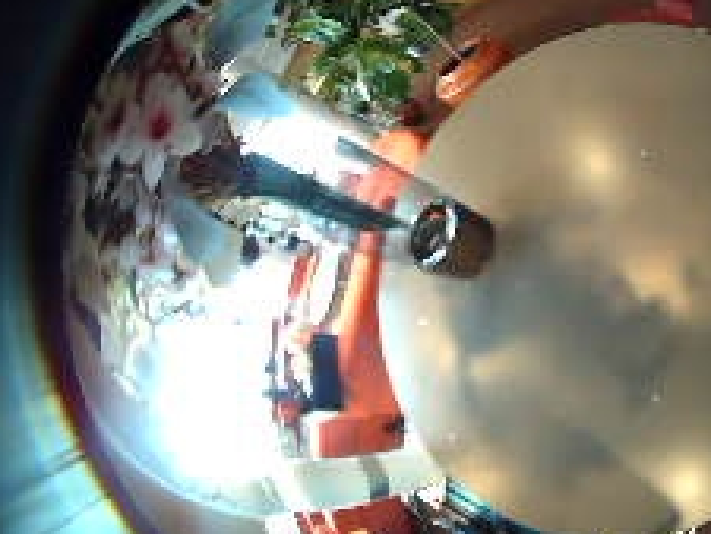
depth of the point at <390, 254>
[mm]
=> roughly 302 millimetres
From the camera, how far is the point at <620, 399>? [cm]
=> roughly 11 centimetres
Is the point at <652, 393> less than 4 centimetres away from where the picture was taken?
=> no
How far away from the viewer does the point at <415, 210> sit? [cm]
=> roughly 28 centimetres
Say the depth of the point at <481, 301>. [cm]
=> roughly 31 centimetres
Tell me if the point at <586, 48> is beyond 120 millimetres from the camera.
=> yes
